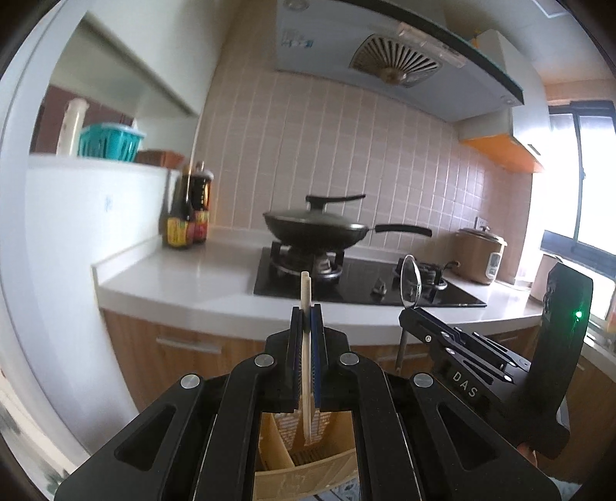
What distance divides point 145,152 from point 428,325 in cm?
90.1

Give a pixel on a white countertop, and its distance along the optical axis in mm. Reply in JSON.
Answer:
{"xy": [185, 281], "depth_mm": 477}

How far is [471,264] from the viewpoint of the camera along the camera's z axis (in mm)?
937

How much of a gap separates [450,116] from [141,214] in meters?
1.34

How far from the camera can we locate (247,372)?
0.230 ft

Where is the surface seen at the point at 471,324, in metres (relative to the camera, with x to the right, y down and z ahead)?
(0.434, 0.182, 0.503)

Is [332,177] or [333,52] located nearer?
[333,52]

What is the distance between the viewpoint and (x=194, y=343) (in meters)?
0.41

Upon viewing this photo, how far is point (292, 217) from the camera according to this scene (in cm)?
59.0

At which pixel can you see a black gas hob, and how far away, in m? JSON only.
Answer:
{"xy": [362, 278], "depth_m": 0.718}

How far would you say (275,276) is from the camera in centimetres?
60.9

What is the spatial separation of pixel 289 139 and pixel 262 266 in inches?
21.79

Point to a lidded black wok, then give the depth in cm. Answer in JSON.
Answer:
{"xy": [316, 227], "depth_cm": 58.1}

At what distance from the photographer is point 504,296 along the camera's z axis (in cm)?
78.0

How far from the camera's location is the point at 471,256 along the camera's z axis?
0.94m

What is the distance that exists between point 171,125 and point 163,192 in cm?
37.7

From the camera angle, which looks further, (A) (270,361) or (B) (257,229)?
(B) (257,229)

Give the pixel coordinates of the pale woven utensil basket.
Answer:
(308, 468)

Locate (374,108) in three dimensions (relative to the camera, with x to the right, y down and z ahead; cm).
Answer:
(29.7, -66.2, 88.8)

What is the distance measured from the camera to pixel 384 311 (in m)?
0.51

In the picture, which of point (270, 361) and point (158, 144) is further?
point (158, 144)
